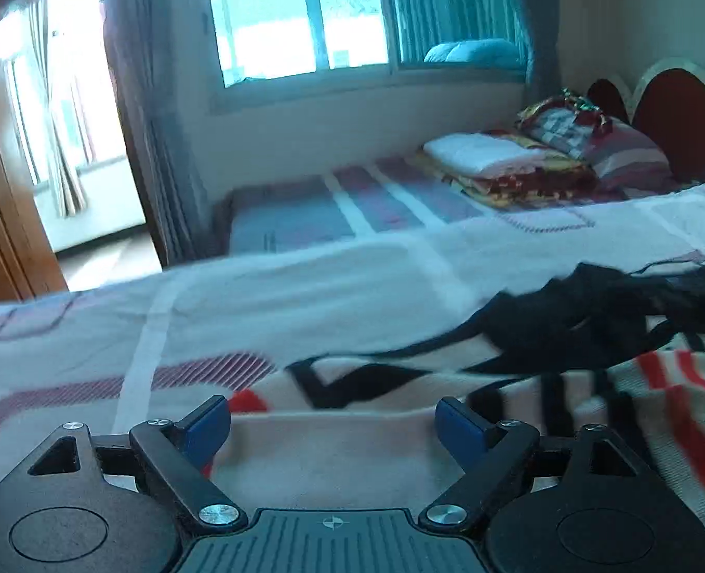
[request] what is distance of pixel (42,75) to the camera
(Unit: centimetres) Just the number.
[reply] 202
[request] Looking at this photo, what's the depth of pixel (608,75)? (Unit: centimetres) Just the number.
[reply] 154
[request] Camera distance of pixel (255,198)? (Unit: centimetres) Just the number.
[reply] 149
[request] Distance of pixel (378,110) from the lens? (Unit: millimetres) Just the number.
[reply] 1648
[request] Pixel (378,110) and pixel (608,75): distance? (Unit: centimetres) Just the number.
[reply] 132
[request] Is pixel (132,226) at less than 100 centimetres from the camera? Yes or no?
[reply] No
